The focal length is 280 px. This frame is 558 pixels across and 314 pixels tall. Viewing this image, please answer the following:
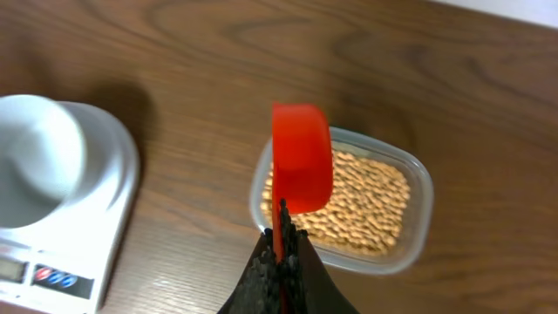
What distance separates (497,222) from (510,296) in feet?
0.263

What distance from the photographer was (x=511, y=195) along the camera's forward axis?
0.329 metres

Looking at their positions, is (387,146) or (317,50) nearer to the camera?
(387,146)

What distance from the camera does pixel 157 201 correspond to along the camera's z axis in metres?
0.326

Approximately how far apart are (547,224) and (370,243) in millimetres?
229

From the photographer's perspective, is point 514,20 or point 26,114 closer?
point 26,114

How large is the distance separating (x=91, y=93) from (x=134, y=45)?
79 millimetres

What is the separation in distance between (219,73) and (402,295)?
1.093 feet

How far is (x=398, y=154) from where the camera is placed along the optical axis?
263mm

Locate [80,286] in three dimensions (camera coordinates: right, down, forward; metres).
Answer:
(-0.207, 0.138, 0.296)

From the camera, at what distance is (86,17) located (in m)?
0.355

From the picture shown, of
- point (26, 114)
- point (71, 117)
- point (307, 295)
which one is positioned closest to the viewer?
point (307, 295)

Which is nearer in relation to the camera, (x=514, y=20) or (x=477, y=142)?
(x=477, y=142)

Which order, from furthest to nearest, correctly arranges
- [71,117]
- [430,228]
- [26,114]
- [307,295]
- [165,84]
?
[165,84]
[430,228]
[26,114]
[71,117]
[307,295]

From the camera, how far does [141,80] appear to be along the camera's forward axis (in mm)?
344

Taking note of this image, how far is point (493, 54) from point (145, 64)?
0.435 m

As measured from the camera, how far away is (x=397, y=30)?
355 millimetres

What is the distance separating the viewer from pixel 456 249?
12.60 inches

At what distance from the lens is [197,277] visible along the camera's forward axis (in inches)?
12.41

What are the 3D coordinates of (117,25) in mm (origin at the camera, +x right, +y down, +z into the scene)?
(-201, -164, 354)

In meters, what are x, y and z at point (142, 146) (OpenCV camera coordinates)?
(-0.158, -0.011, 0.334)

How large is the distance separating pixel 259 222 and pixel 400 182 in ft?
0.477

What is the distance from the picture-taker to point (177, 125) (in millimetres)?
337
